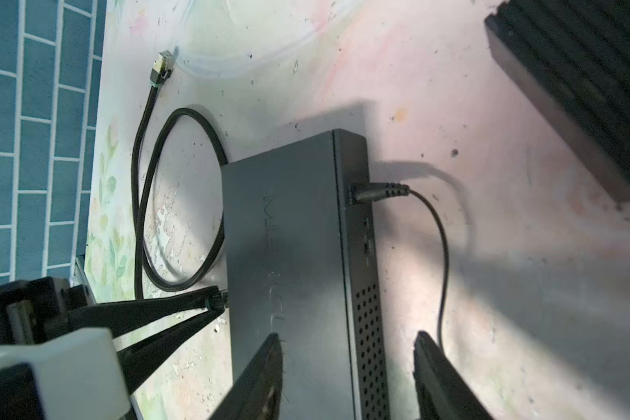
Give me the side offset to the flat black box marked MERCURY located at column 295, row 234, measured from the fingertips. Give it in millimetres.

Left by 23 millimetres.

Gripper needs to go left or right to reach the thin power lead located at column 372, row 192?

Right.

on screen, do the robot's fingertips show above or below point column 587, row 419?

Above.

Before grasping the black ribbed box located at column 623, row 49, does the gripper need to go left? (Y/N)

N.

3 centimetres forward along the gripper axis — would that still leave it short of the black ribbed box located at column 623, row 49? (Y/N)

N.

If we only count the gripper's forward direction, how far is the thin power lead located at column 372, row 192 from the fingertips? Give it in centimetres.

About 4.7 centimetres.

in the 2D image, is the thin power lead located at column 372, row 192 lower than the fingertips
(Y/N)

N.

